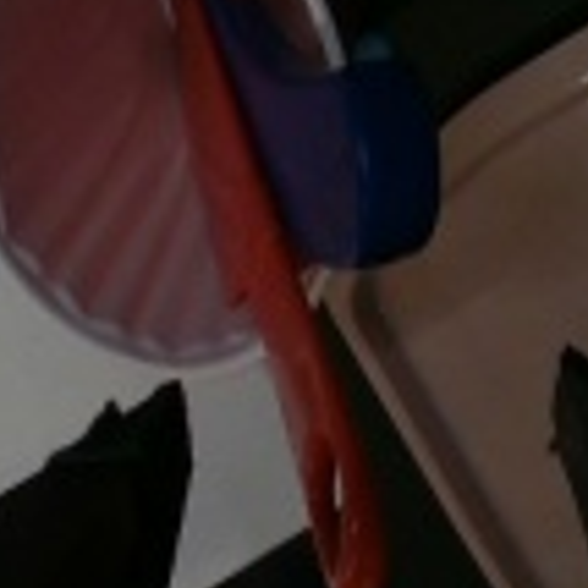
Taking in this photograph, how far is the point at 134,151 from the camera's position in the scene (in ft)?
0.81

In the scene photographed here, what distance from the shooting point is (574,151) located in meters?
0.28

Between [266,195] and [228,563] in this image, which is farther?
[228,563]

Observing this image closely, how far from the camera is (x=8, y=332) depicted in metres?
0.37

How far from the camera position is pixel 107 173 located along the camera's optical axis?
9.37 inches

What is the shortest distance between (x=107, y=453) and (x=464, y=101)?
0.20 m

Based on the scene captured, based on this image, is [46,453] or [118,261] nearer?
[118,261]

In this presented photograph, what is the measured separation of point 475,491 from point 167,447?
229mm

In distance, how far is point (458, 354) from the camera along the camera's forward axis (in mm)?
321

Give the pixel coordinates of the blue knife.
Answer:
(337, 145)

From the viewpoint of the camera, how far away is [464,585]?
0.36m

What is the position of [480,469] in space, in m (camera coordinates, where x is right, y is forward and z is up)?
(0.074, 0.337, -0.052)

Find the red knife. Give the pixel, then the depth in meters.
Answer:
(283, 299), 0.159 meters

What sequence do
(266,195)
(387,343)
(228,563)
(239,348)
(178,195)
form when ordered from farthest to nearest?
(228,563), (387,343), (178,195), (239,348), (266,195)

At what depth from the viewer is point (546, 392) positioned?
1.037ft

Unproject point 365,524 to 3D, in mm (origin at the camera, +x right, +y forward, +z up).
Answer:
(12, 139, -28)

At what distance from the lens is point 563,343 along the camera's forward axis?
1.008 feet

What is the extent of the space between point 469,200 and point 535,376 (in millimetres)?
58

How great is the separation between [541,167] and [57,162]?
15.6 centimetres
